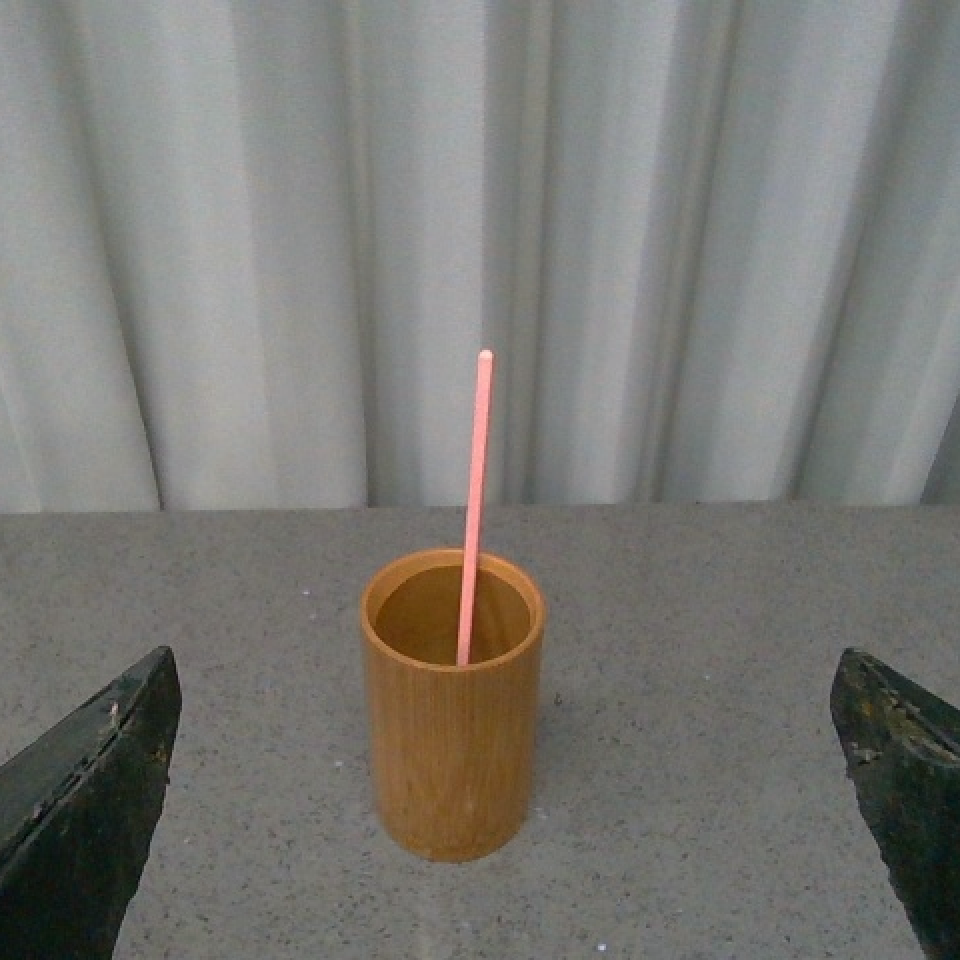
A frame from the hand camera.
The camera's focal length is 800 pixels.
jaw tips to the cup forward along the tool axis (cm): 15.8
